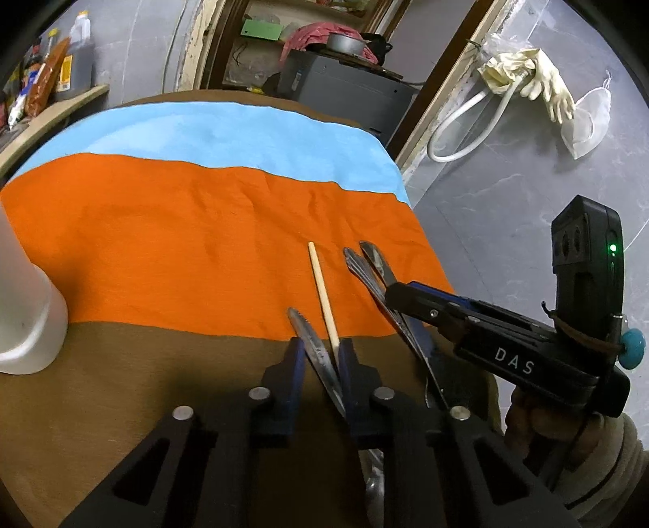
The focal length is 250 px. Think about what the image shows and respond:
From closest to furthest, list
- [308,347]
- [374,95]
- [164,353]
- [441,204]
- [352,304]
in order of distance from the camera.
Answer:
[164,353]
[308,347]
[352,304]
[441,204]
[374,95]

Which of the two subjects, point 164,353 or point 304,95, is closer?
point 164,353

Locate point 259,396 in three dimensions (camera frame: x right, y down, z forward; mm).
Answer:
(-20, 36, 73)

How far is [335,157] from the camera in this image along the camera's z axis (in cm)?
26.3

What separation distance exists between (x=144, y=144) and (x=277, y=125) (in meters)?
0.158

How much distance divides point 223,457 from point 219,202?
0.537ft

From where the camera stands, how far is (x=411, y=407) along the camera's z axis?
0.226 feet

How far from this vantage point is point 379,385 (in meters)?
0.083

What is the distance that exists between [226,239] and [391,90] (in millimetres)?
1093

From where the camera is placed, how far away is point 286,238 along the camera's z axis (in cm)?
17.0

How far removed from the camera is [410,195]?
2.736ft

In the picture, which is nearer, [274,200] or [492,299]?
[274,200]

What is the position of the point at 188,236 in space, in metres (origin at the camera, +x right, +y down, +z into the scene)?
(-0.083, -0.029, 0.140)

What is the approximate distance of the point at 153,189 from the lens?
14.7cm

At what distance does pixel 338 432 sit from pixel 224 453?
2.79 inches

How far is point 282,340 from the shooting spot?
4.95 inches

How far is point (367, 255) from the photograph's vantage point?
7.63 inches

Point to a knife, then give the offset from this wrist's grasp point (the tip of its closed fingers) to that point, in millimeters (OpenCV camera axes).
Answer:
(312, 345), offset (-4, -2, -4)
